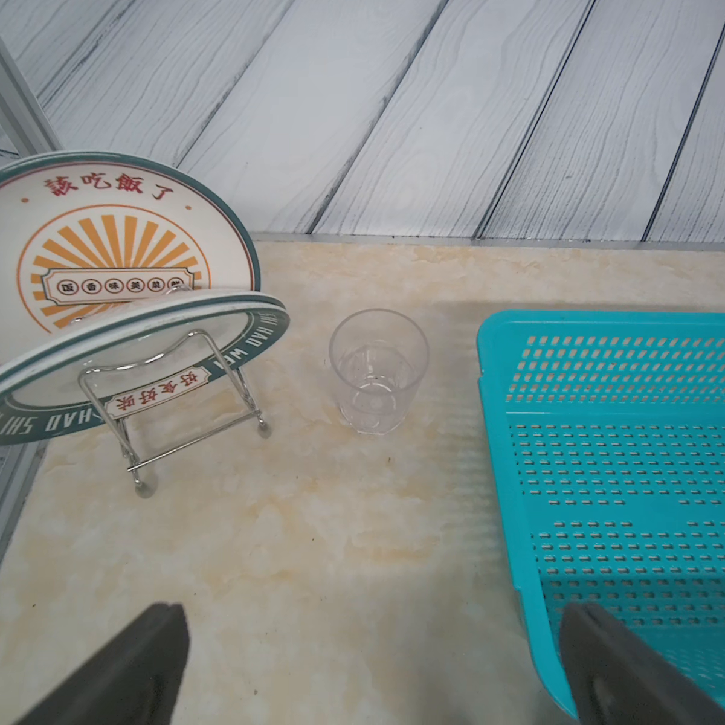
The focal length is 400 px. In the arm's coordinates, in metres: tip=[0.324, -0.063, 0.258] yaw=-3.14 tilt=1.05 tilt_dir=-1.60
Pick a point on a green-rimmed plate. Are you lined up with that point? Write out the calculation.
Green-rimmed plate: pixel (75, 232)
Spot straight below the gripper: (342, 647)
Error right in the image ≈ -0.180 m
Error up in the image ≈ 0.209 m
Image right, in the arm's axes = (cos(yaw), sin(yaw)) = (cos(-3.14), sin(-3.14)) = (-1.000, -0.002)
Image up, in the arm's axes = (-sin(yaw), cos(yaw)) = (0.002, -1.000)
Move = error right × image right + error up × image up = -0.180 × (-1.000, -0.002) + 0.209 × (0.002, -1.000) = (0.180, -0.209) m
New position = tip + move = (0.324, -0.063) + (0.180, -0.209) = (0.504, -0.272) m
Length of the move = √(0.180² + (-0.209)²) = 0.276 m
Lined up (within 0.02 m)? 0.276 ≥ 0.02, so no
